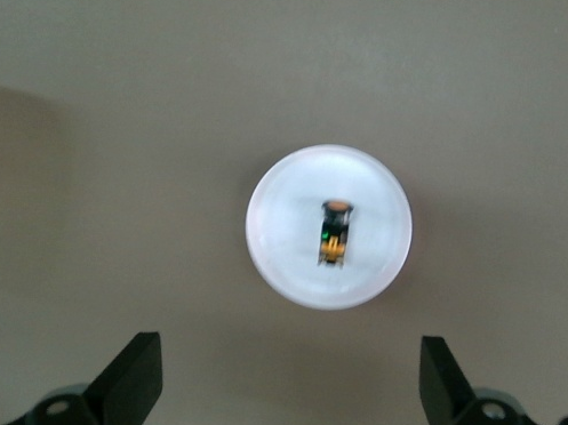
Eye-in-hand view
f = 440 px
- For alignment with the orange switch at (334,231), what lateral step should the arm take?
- Right: 0.026 metres.
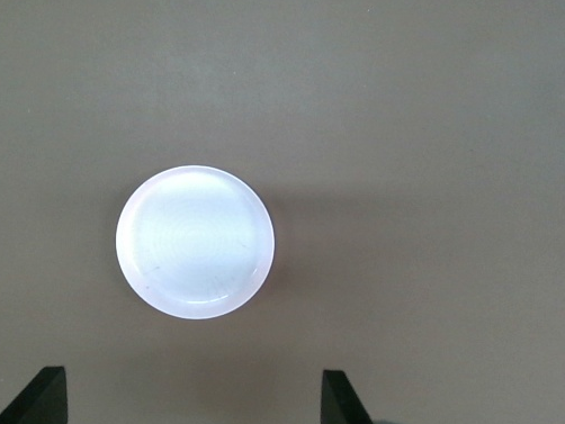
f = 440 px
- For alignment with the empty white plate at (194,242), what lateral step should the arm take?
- Left: 0.025 metres.
